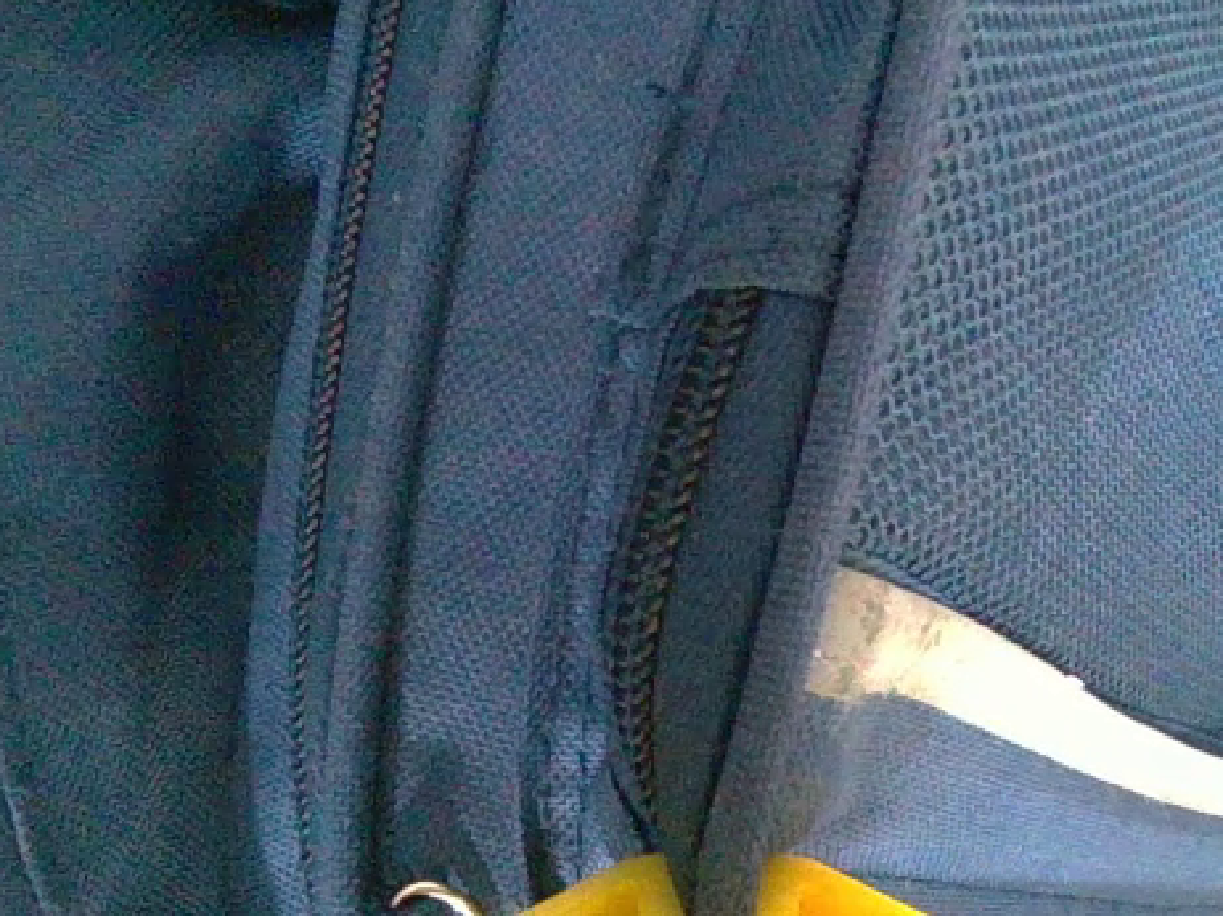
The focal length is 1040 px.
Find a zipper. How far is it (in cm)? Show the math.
Location: (726, 316)
Endpoints: (624, 751), (720, 293)
Size in the image = sqrt((720 - 624)^2 + (751 - 293)^2) = 468 px
Real size: about 3.8 cm
Distance from the camera = focal length * real size / size in the image = 1040 * 3.8 / 468 = 8.4 cm
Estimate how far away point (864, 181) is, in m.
0.075
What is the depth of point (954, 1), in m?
0.073
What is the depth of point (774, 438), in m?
0.077
